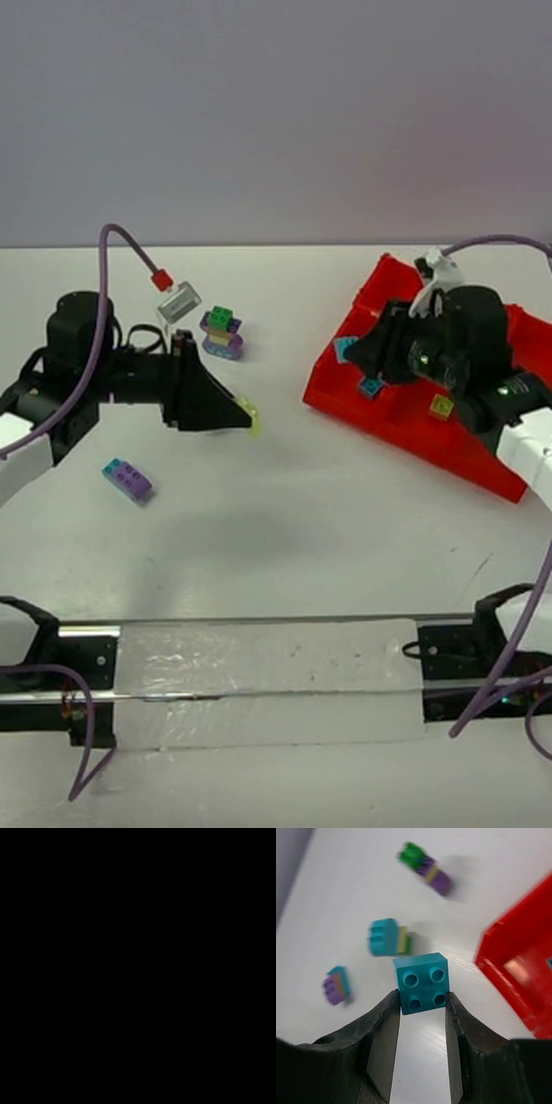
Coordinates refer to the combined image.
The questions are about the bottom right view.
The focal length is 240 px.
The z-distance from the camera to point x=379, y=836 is 542 millimetres.
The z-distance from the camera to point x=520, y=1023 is 309 millimetres.
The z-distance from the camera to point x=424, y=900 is 438 millimetres.
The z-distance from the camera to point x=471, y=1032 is 82 millimetres.
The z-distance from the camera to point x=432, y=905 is 425 millimetres.
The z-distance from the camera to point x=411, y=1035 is 91 millimetres.
